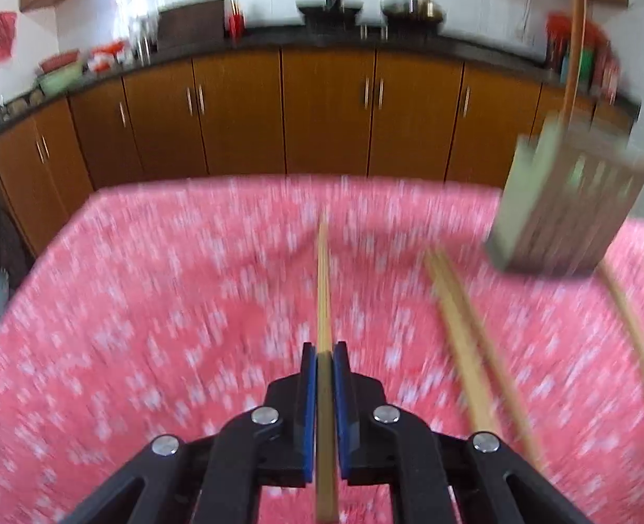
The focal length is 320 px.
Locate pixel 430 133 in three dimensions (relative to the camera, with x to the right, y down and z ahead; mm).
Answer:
(475, -566, 1283)

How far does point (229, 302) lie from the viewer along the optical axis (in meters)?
0.23

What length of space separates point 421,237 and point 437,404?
16.1 cm

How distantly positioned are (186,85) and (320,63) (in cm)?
57.7

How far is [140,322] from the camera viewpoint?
20.8 centimetres

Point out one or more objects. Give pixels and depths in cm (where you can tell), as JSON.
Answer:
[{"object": "red flowered tablecloth", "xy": [126, 329], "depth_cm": 20.1}, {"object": "grey perforated utensil holder", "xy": [561, 209], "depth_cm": 20.0}, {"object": "bamboo chopstick", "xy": [324, 277]}]

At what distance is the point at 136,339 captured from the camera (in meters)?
0.20

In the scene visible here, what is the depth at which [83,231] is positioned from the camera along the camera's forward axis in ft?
0.96

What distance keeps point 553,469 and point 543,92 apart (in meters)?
1.57

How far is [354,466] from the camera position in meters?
0.06

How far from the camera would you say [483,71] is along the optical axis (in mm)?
1066

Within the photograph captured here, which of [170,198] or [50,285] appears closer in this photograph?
[50,285]

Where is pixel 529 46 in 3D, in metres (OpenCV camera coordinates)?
(1.260, -1.333, 1.329)

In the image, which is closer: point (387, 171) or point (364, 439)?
point (364, 439)

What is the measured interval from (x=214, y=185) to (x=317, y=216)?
0.14m

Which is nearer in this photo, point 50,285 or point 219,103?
point 50,285

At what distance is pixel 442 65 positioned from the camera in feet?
3.53

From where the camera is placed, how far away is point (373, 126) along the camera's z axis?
4.210 ft
